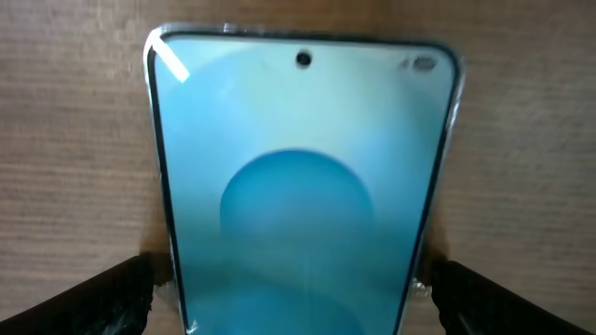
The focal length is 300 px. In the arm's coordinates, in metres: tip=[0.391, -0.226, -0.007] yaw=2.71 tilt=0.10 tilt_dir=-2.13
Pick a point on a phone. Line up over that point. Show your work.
Phone: pixel (303, 119)
Going straight down, the gripper lands at: (295, 275)
Error right in the image ≈ 0.001 m
Error up in the image ≈ 0.050 m
Image right, in the arm's axes = (cos(yaw), sin(yaw)) = (cos(2.71), sin(2.71)) = (-0.908, 0.418)
Image up, in the arm's axes = (-sin(yaw), cos(yaw)) = (-0.418, -0.908)
Move = error right · image right + error up · image up = 0.001 · (-0.908, 0.418) + 0.050 · (-0.418, -0.908) = (-0.022, -0.045) m
Target = tip + move = (0.391, -0.226) + (-0.022, -0.045) = (0.369, -0.271) m
Distance to move = √((-0.022)² + (-0.045)²) = 0.050 m
Already lined up (within 0.02 m)? 0.050 ≥ 0.02, so no
